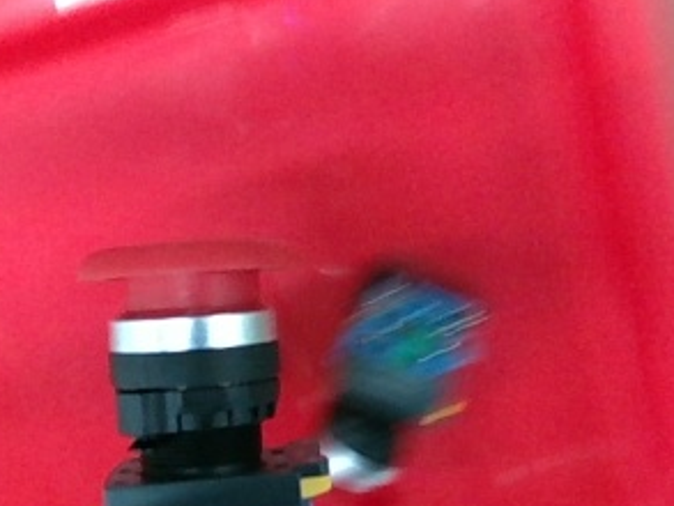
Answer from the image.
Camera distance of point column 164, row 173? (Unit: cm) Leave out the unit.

28.4

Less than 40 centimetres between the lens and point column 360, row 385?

Yep.

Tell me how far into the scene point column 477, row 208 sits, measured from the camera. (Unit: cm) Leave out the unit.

29.3

